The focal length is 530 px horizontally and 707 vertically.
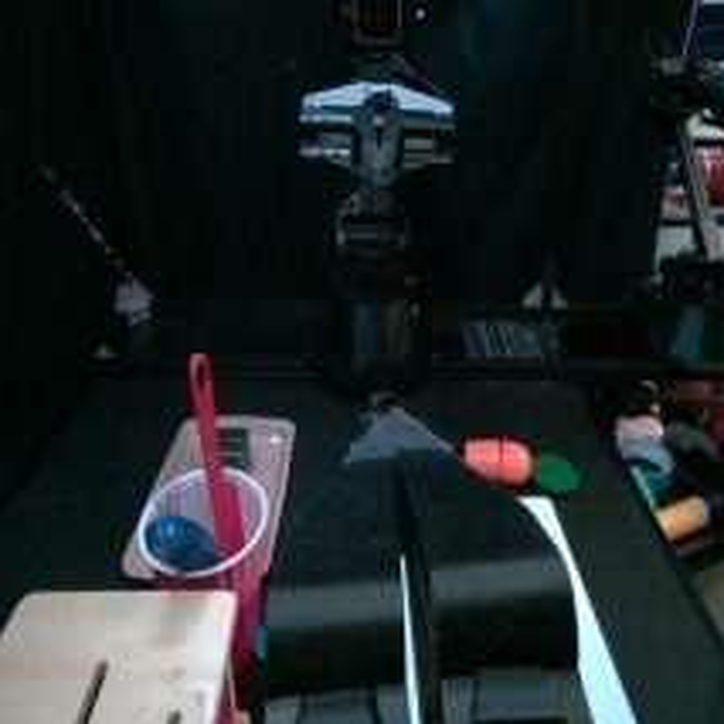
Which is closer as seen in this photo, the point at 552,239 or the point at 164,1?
the point at 164,1

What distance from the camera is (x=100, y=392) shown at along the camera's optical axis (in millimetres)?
716

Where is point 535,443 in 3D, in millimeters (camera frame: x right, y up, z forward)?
(218, -77, 653)

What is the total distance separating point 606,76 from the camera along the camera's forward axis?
76.8 centimetres

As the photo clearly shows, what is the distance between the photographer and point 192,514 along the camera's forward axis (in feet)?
1.393

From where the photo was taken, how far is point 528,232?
33.26 inches

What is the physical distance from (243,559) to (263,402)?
0.327m

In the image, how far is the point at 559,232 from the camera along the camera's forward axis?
842 mm

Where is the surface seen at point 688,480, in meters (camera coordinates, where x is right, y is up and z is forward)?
(0.561, -0.154, 0.877)

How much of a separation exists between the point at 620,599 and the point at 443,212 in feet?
1.647

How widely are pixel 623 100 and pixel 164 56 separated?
0.681 m

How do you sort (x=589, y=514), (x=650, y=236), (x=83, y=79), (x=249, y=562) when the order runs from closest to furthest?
(x=249, y=562)
(x=589, y=514)
(x=83, y=79)
(x=650, y=236)

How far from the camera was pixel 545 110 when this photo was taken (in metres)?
0.783

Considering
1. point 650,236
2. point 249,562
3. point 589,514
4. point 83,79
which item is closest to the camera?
point 249,562

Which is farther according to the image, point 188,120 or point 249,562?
point 188,120

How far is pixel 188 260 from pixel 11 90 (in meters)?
0.299

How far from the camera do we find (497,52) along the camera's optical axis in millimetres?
753

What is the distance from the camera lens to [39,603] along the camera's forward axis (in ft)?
1.091

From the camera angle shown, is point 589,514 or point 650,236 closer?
point 589,514

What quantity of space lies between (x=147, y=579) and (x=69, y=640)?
0.162 metres

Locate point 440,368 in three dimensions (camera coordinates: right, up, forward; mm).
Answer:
(113, -7, 755)

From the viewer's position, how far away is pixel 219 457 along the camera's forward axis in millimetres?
395

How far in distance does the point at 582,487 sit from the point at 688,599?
138 millimetres
